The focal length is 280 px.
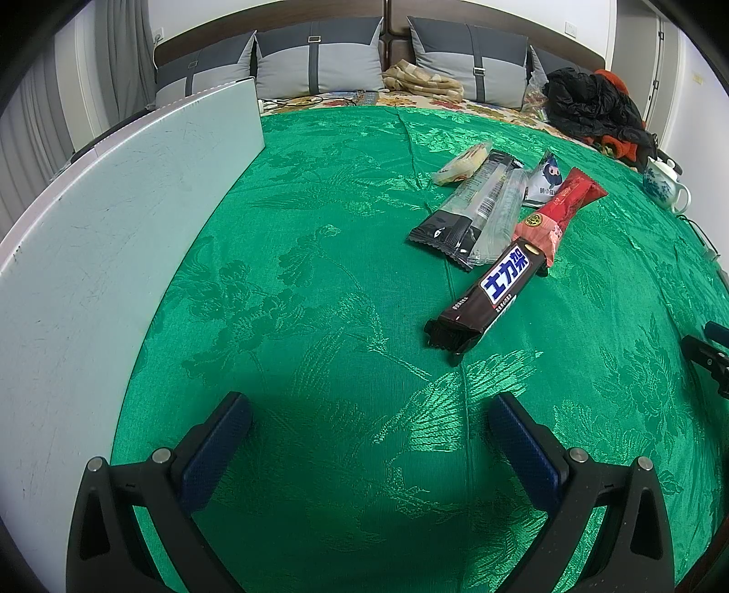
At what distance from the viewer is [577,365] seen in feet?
0.387

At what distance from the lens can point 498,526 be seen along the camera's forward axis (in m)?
0.078

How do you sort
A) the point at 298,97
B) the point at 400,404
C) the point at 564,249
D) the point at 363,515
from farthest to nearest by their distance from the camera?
the point at 298,97 → the point at 564,249 → the point at 400,404 → the point at 363,515

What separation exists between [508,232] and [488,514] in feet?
0.506

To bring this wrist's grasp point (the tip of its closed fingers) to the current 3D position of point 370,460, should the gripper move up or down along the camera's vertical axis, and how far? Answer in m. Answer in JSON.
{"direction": "down", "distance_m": 0.022}

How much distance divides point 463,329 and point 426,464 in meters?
0.058

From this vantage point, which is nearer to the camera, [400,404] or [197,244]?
[400,404]

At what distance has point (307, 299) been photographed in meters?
0.145

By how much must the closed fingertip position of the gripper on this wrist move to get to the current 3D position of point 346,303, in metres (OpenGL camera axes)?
(-0.011, 0.040, -0.013)

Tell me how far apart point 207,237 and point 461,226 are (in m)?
0.182

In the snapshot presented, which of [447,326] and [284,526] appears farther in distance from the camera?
[447,326]

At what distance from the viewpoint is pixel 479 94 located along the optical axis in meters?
0.866

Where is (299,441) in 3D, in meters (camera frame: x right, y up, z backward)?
(-0.027, -0.051, -0.102)

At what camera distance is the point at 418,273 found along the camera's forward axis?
15.6 centimetres

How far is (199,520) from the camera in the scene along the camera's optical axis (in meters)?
0.077

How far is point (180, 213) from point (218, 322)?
9.5 cm

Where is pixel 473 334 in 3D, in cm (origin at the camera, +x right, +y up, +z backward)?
(4.5, -0.9, -11.5)

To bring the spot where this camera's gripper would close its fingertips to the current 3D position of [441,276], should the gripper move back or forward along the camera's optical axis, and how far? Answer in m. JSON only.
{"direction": "forward", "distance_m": 0.024}

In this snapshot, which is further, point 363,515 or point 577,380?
point 577,380

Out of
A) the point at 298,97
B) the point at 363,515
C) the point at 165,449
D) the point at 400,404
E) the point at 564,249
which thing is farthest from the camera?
the point at 298,97

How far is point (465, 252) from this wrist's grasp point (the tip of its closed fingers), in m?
0.095

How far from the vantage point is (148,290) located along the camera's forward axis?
5.23 inches

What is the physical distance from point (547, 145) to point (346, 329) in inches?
19.39

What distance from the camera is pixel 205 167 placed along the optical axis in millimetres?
178

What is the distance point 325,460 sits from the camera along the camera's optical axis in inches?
3.85

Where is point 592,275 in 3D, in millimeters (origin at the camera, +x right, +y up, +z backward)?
(168, 29, -158)

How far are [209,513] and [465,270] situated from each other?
18.1cm
